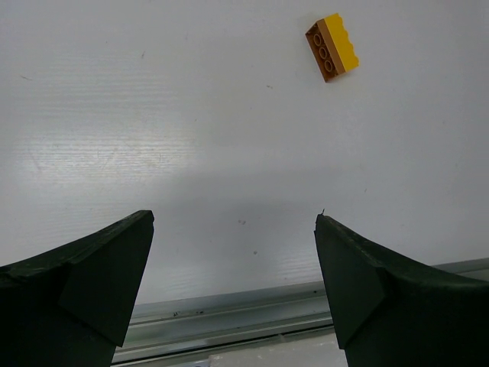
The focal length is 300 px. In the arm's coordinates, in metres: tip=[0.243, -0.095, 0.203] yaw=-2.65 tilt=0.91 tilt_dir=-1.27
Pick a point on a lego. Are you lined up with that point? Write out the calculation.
Lego: at (331, 47)
Spot straight below the gripper: (199, 201)
Error right in the picture: about 0.141 m
Error up in the picture: about 0.172 m
Picture right, in the arm's axes = (cos(yaw), sin(yaw)) = (cos(-2.65), sin(-2.65)) = (-0.882, -0.472)
Picture up, in the arm's axes = (-sin(yaw), cos(yaw)) = (0.472, -0.882)
Move = error right * picture right + error up * picture up = 0.141 * (-0.882, -0.472) + 0.172 * (0.472, -0.882) = (-0.043, -0.218) m
Goal = tip + move = (0.243, -0.095) + (-0.043, -0.218) = (0.200, -0.313) m
Length of the move = sqrt((-0.043)^2 + (-0.218)^2) = 0.222 m
Lined up (within 0.02 m)? 0.222 >= 0.02, so no
